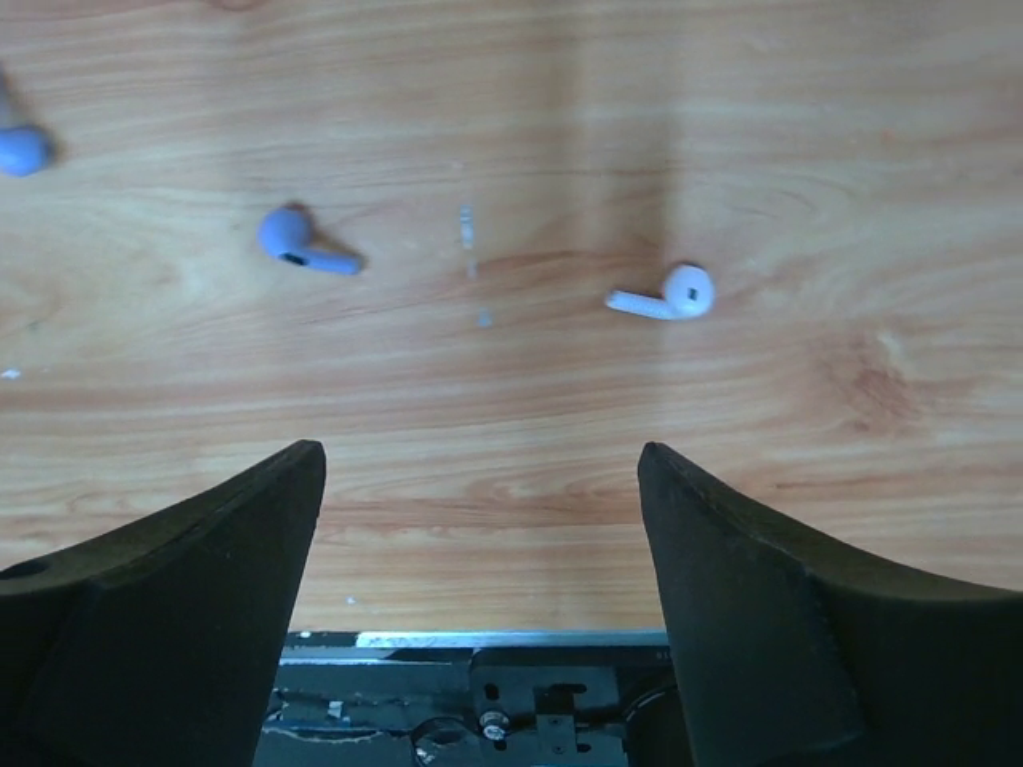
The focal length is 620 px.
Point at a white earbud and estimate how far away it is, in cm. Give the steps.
Position in the image: (688, 299)
Endpoints: (632, 312), (711, 283)
Span in pixels = √((711 − 632)² + (312 − 283)²) = 84 px
Physical span ≈ 2.7 cm
Distance = focal length × physical span ÷ span in pixels = 620 × 2.7 ÷ 84 = 19.9 cm
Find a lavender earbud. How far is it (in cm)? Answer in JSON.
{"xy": [285, 230], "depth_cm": 19.8}
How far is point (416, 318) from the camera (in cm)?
21.8
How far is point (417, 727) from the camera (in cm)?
30.4
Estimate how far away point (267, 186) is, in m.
0.203
